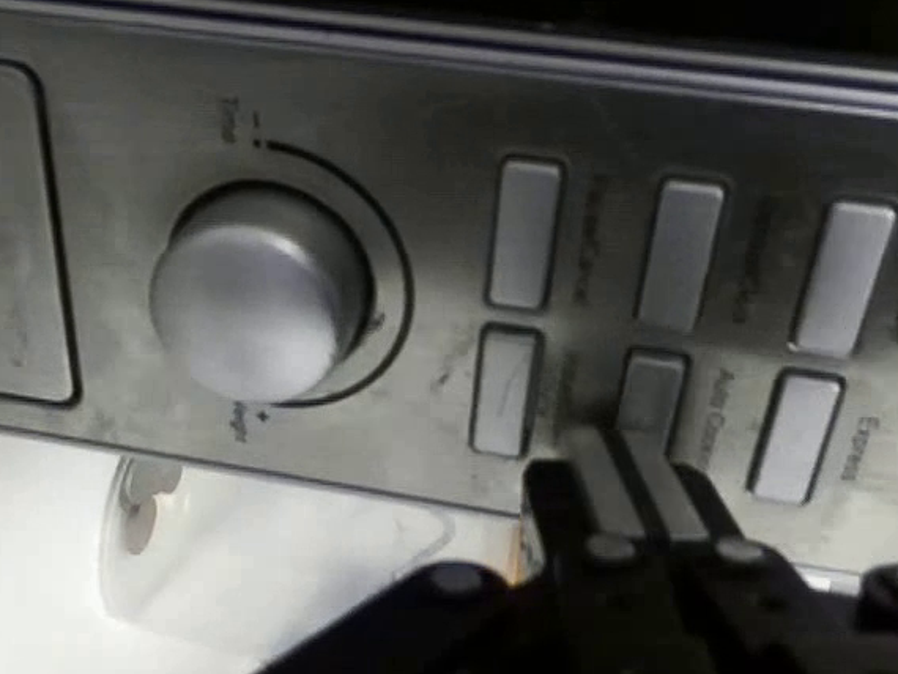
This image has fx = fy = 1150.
Measure how far the button at (862, 219) and the round knob at (260, 277) are from each other. Measure in inches. No need to be exact. Tell me briefly. -> Looks like 3 inches.
Could you tell me whether the round knob at (260, 277) would fit into a gap 2.4 inches wide? Yes or no? -> yes
